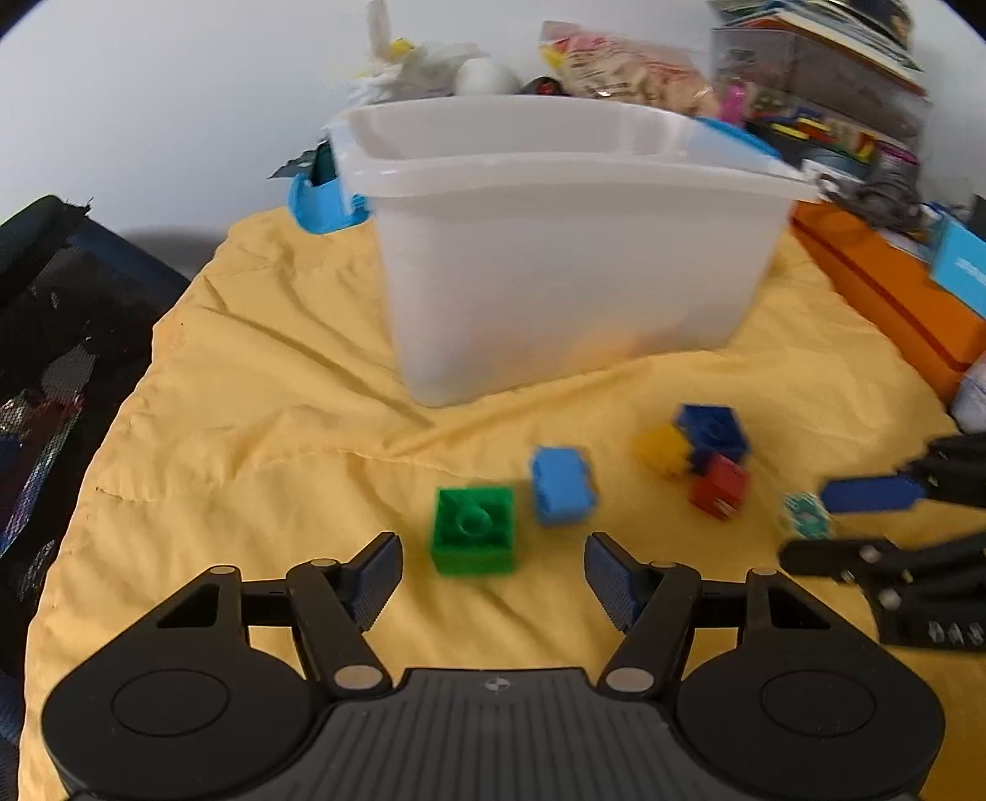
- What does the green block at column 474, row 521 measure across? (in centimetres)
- That'd be about 3.0 cm.
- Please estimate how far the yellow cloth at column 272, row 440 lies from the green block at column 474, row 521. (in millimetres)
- I'd say 111 mm.
